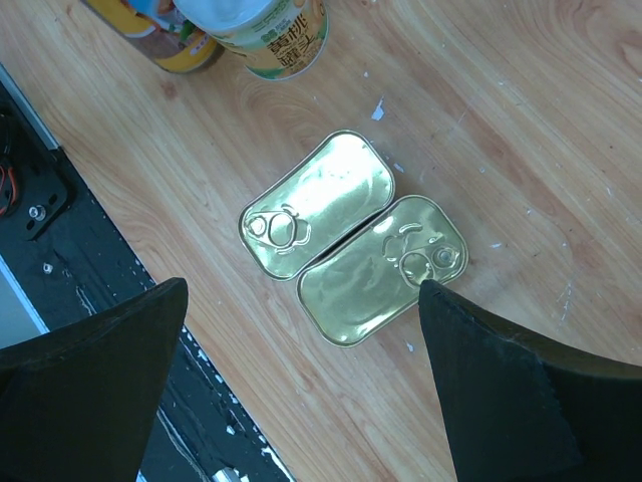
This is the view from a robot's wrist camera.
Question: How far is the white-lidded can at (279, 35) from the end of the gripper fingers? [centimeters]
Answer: 17.0

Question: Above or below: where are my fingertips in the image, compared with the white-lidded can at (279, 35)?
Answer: below

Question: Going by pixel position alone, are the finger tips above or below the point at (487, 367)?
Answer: above

